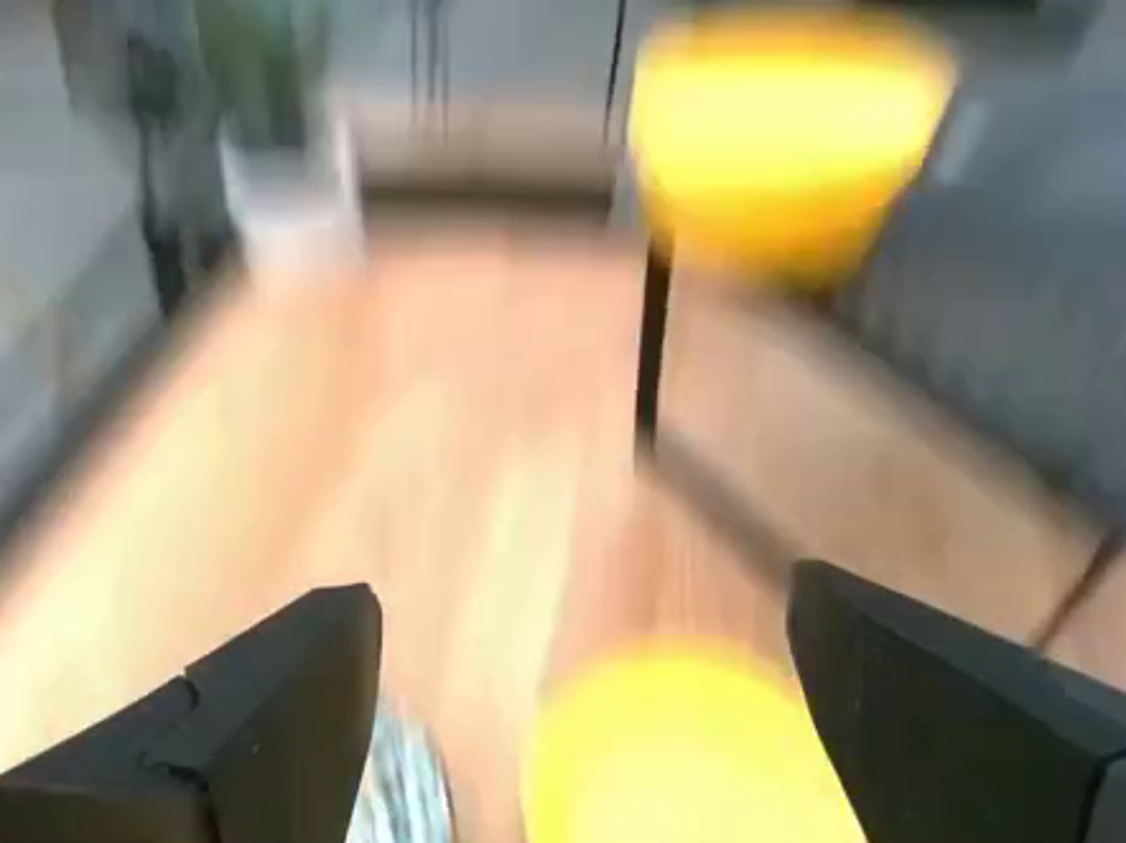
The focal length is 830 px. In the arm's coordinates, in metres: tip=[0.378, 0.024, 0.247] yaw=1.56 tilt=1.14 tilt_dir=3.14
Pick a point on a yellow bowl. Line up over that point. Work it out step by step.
Yellow bowl: at (661, 772)
Where the gripper would land: below the image
Error right in the image ≈ 0.045 m
Error up in the image ≈ 0.080 m
Image right, in the arm's axes = (cos(yaw), sin(yaw)) = (cos(1.56), sin(1.56)) = (0.011, 1.000)
Image up, in the arm's axes = (-sin(yaw), cos(yaw)) = (-1.000, 0.011)
Move = error right · image right + error up · image up = 0.045 · (0.011, 1.000) + 0.080 · (-1.000, 0.011) = (-0.080, 0.046) m
Target = tip + move = (0.378, 0.024) + (-0.080, 0.046) = (0.298, 0.070) m
Distance to move = √((-0.080)² + 0.046²) = 0.092 m
Lined up before the move (within 0.02 m)? 0.092 ≥ 0.02, so no
